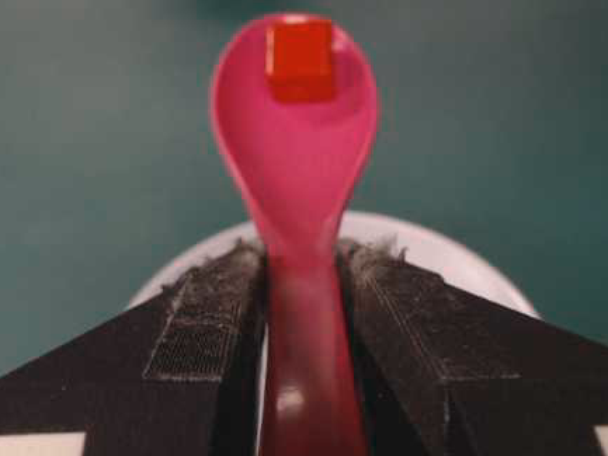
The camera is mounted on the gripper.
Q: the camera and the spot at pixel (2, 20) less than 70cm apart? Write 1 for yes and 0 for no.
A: 1
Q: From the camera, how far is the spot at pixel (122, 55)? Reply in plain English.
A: In this image, the depth of the spot at pixel (122, 55) is roughly 52.0cm.
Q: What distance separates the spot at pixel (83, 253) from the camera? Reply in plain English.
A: Relative to the camera, the spot at pixel (83, 253) sits at a depth of 42.4cm.
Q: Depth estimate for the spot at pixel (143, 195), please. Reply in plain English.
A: The distance from the camera to the spot at pixel (143, 195) is 44.8cm.
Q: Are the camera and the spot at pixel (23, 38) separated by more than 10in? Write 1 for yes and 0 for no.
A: 1
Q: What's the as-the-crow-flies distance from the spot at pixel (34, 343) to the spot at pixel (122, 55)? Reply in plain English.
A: The distance from the spot at pixel (34, 343) to the spot at pixel (122, 55) is 19.8cm.
